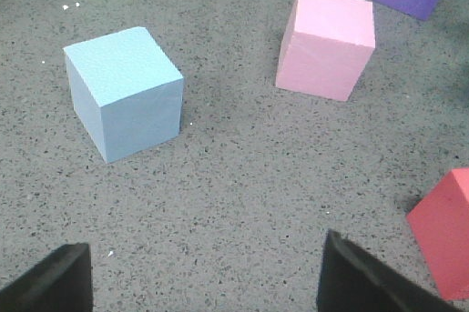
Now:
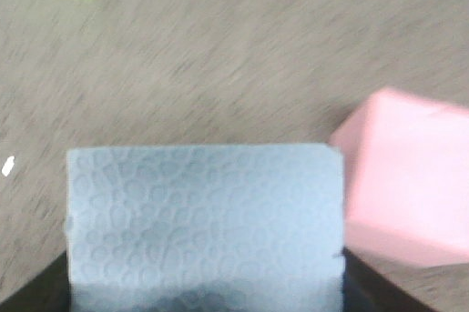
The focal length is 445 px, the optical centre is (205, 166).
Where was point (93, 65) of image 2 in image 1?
[130, 10]
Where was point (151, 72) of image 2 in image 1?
[166, 14]
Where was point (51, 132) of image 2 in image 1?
hidden
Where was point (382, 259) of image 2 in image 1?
[319, 98]
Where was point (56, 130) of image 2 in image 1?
hidden
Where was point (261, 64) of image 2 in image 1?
[233, 13]
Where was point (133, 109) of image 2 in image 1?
[156, 29]
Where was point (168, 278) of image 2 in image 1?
out of view
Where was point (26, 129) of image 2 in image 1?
[89, 36]
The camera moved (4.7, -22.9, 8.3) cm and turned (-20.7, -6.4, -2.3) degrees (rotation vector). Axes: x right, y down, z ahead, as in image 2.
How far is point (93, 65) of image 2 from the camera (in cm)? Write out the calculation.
In image 1: (130, 10)
Lens distortion: small
With the camera's turn undone = (130, 10) rotated by (20.7, 6.4, 2.3) degrees = (181, -206)
Parallax in y = -206 - 65 = -271 px
Pixels from centre = -206 - 166 = -372 px
Depth = (focal length * move down - pixels from centre * move ahead) / parallax = (445 * (-22.9) - (-372) * 8.3) / (-271) = (-10190.5 - (-3087.6)) / (-271) = -7102.9 / (-271) = 26.2 cm
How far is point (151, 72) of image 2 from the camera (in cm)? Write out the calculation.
In image 1: (166, 14)
Lens distortion: small
With the camera's turn undone = (166, 14) rotated by (20.7, 6.4, 2.3) degrees = (224, -202)
Parallax in y = -202 - 72 = -274 px
Pixels from centre = -202 - 166 = -368 px
Depth = (focal length * move down - pixels from centre * move ahead) / parallax = (445 * (-22.9) - (-368) * 8.3) / (-274) = (-10190.5 - (-3054.4)) / (-274) = -7136.1 / (-274) = 26.0 cm
